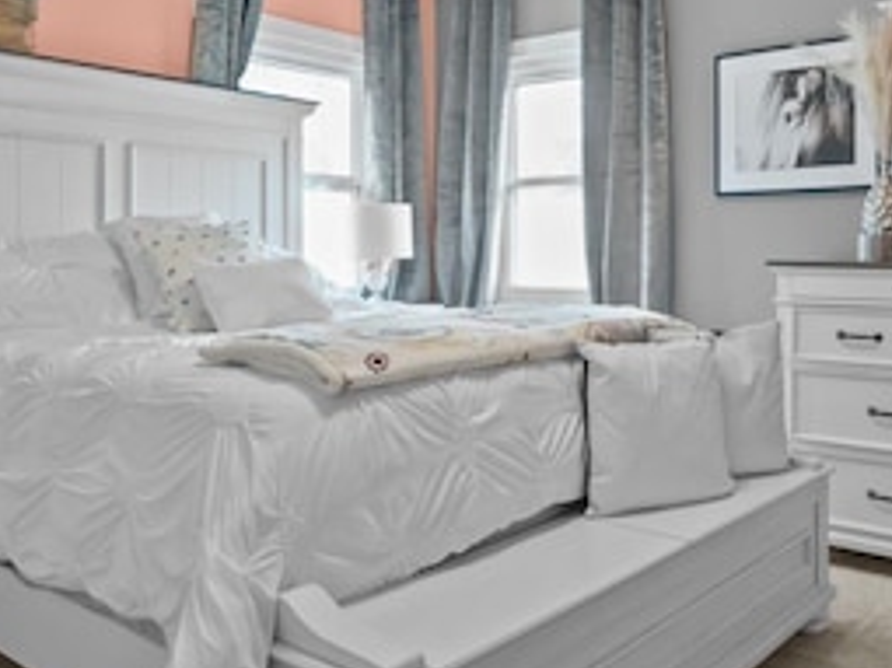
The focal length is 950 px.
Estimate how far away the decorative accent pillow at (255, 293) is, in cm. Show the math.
Opposite edges: (200, 302), (320, 286)
Actual size ≈ 34.7 cm
Size in the image = √((320 − 200)² + (302 − 286)²) = 121 px
Depth = focal length × actual size ÷ size in the image = 950 × 34.7 ÷ 121 = 272.4 cm
